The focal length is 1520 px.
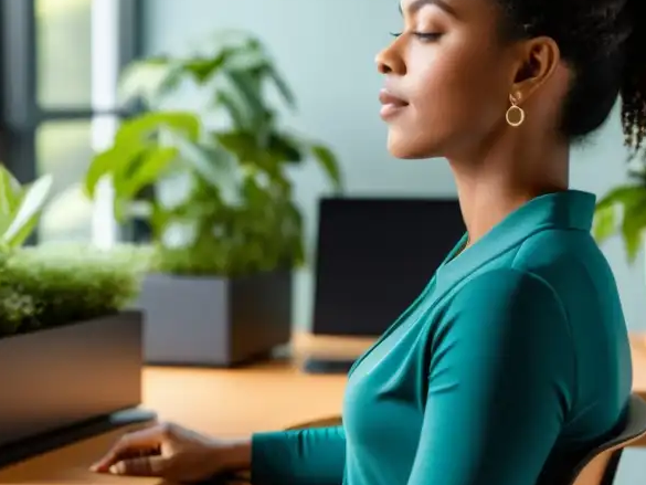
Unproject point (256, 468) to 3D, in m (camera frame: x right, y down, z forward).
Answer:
(-0.08, 0.28, 1.91)

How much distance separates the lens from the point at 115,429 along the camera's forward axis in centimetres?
217

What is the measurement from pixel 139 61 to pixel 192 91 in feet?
0.67

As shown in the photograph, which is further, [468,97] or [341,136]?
[341,136]

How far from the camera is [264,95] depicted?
13.0ft

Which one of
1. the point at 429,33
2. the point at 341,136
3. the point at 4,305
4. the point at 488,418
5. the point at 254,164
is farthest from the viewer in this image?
the point at 341,136

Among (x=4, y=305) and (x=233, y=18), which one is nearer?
(x=4, y=305)

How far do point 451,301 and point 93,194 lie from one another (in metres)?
1.88

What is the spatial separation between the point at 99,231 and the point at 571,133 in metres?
2.56

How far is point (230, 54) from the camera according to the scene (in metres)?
3.40

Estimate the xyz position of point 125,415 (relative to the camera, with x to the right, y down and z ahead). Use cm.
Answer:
(-29, 25, 223)

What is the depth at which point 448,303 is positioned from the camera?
1.40 metres

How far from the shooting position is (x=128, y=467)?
1.87 m

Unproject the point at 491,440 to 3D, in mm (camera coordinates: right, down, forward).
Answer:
(145, 169, 1297)

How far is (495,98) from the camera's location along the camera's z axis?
1509 mm

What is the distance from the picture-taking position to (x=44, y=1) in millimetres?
3601

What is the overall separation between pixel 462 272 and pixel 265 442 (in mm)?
548

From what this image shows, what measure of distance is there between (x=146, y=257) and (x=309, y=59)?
5.65ft

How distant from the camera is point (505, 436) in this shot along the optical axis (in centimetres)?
130

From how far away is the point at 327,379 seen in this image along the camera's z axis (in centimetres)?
274

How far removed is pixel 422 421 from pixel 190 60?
79.6 inches

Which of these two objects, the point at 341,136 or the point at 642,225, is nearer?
the point at 642,225

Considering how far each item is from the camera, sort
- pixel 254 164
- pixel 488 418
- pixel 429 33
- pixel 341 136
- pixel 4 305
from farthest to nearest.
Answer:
pixel 341 136 > pixel 254 164 > pixel 4 305 > pixel 429 33 > pixel 488 418
